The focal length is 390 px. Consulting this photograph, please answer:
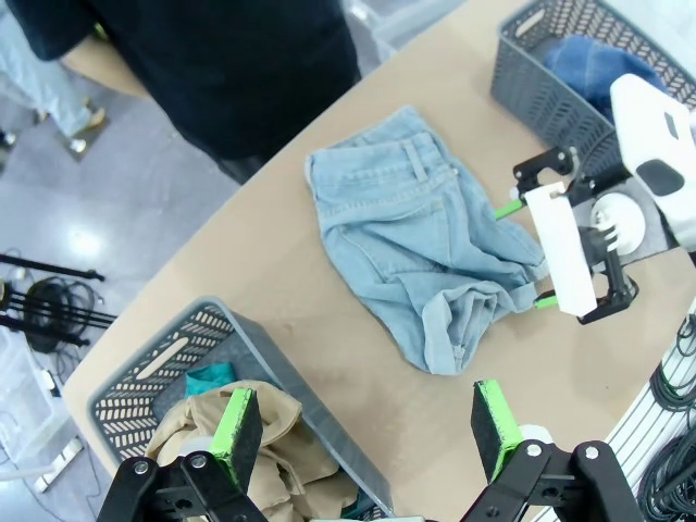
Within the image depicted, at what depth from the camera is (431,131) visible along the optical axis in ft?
1.617

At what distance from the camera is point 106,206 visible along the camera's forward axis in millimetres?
1581

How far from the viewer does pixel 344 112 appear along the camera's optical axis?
1.758 ft

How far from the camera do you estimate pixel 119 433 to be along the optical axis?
377 millimetres

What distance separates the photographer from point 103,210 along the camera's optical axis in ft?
5.177

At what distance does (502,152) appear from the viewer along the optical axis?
1.627 feet

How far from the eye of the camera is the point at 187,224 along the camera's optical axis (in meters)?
1.501

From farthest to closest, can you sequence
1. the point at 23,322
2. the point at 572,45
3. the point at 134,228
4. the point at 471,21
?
1. the point at 134,228
2. the point at 23,322
3. the point at 471,21
4. the point at 572,45

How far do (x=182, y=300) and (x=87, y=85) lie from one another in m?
2.131

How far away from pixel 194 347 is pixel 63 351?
155.7 centimetres

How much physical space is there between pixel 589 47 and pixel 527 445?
0.516 metres

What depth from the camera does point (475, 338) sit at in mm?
417

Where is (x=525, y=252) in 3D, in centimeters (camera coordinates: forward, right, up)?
(42.9, 20.8, 1.1)

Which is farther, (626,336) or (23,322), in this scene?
(23,322)

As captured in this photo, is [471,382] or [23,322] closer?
[471,382]

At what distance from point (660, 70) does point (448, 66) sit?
340mm

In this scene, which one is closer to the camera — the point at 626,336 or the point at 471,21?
the point at 626,336

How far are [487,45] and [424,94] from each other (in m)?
0.154

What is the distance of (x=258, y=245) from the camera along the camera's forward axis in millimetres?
508

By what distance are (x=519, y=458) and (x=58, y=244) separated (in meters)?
2.108

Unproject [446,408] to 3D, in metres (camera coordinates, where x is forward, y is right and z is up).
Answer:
(0.437, 0.118, -0.173)

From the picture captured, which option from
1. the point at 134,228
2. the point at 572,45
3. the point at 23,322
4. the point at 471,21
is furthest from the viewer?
the point at 134,228

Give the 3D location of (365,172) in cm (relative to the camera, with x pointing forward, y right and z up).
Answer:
(46.7, 2.2, 10.8)
